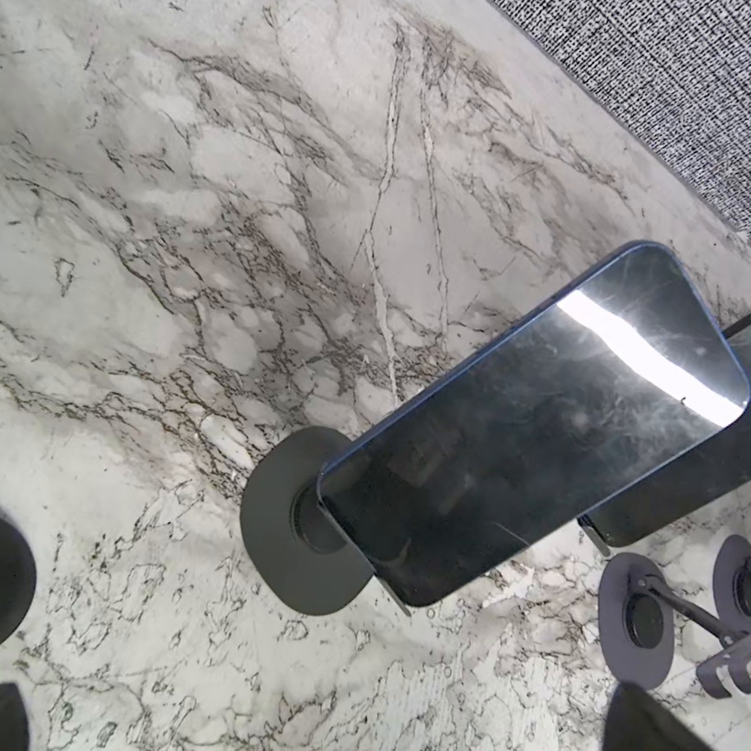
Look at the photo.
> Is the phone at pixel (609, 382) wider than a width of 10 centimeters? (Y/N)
N.
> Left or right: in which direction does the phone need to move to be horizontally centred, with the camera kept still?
left
